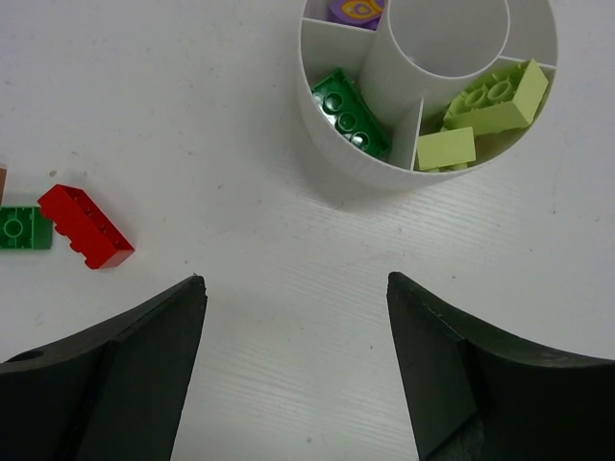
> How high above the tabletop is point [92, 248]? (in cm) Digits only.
3.1
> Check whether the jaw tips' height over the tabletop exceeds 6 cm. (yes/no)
Yes.
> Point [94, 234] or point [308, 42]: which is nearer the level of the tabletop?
point [94, 234]
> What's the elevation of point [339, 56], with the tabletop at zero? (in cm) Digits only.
6.5
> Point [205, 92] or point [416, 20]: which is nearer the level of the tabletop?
point [205, 92]
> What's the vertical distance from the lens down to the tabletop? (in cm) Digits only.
29.8
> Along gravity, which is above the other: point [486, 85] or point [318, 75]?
point [486, 85]
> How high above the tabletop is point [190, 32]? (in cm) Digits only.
0.0
